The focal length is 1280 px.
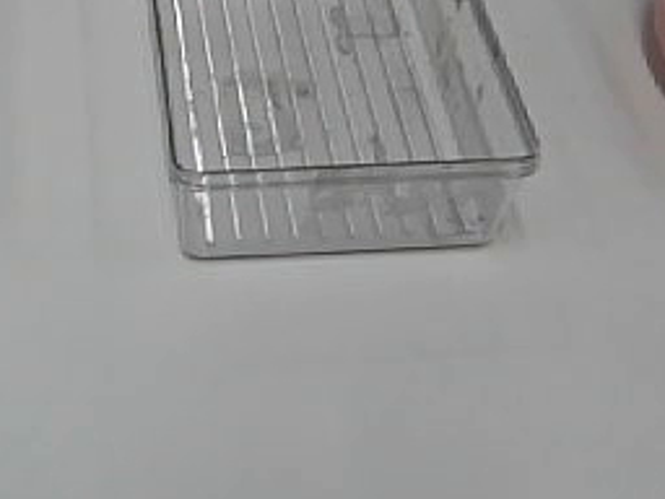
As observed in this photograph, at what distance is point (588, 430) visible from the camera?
450 mm

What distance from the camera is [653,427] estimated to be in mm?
454

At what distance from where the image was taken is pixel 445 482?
427mm

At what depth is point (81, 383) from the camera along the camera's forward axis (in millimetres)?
437

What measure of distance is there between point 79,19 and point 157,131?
8.1 cm

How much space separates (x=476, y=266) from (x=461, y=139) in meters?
0.066

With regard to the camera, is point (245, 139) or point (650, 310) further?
point (245, 139)

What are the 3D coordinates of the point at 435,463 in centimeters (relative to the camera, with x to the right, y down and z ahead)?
(3.4, 7.1, 43.2)

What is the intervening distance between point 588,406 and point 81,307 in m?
0.181

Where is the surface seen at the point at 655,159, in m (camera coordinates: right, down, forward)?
(0.130, -0.036, 0.548)

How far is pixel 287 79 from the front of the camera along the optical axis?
1.833 ft

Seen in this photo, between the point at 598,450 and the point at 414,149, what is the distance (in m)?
0.153

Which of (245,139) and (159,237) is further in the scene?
(245,139)

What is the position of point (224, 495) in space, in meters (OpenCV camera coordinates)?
(-0.035, 0.080, 0.413)

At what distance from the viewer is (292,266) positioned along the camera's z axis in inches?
19.09

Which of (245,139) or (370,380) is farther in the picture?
(245,139)

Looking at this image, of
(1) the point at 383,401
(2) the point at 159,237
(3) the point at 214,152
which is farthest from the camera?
(3) the point at 214,152

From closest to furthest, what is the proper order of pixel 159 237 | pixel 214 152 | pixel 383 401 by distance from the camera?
pixel 383 401
pixel 159 237
pixel 214 152

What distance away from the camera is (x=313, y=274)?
1.589 ft

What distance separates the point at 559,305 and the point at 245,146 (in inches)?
5.51

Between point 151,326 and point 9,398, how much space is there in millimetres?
59

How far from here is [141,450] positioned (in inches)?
16.57

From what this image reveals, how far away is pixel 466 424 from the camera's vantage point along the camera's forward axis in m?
0.445
